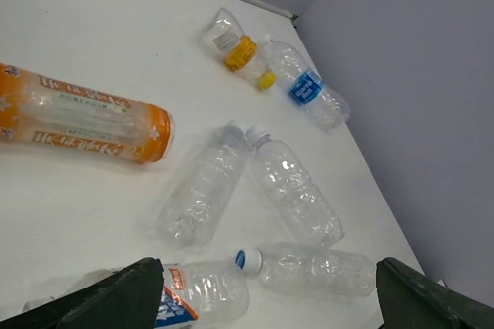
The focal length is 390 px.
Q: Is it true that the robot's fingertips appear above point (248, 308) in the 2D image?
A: Yes
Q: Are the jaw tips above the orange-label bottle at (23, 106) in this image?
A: No
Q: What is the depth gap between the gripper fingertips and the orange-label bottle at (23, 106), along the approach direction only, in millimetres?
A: Approx. 200 mm
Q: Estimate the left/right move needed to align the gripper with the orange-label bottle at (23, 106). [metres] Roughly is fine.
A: 0.22 m to the left
